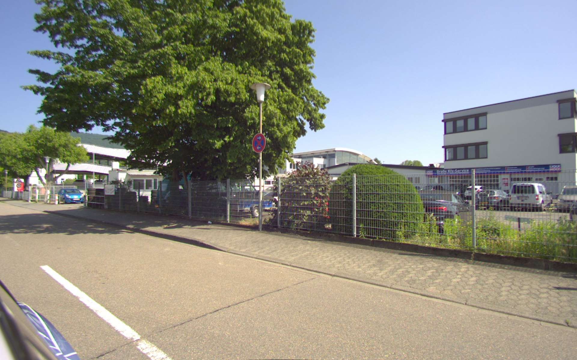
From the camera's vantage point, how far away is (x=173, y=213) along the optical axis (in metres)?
12.8

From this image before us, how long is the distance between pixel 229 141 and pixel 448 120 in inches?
1451

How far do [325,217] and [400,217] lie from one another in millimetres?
2548

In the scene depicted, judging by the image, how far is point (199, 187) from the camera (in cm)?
1417

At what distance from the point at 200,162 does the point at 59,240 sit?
671 centimetres

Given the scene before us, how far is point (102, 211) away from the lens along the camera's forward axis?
1576 centimetres

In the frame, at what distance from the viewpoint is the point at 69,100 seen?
10.5 m

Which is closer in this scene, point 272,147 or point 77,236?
point 77,236

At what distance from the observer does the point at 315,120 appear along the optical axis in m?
14.6

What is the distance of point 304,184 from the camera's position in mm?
8738

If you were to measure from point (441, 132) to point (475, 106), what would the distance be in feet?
15.6

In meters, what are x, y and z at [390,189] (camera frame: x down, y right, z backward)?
(0.24, 2.59, -7.29)

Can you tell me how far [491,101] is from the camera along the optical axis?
35.5 meters

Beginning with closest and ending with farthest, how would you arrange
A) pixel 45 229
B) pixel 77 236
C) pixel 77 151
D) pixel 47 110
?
pixel 77 236 < pixel 45 229 < pixel 47 110 < pixel 77 151

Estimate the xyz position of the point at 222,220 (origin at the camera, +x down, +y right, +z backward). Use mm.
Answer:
(1375, -2075, -10104)

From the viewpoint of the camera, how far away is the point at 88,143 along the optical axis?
48488 mm

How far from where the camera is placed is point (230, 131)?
1053 cm

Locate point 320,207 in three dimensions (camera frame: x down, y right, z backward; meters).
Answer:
(0.82, 1.07, -8.82)

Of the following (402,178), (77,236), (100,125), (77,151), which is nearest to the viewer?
(402,178)

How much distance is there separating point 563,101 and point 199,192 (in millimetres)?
41917

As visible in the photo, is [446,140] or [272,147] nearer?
[272,147]

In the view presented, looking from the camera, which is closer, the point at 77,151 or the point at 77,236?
the point at 77,236

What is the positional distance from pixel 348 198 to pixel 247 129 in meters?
4.72
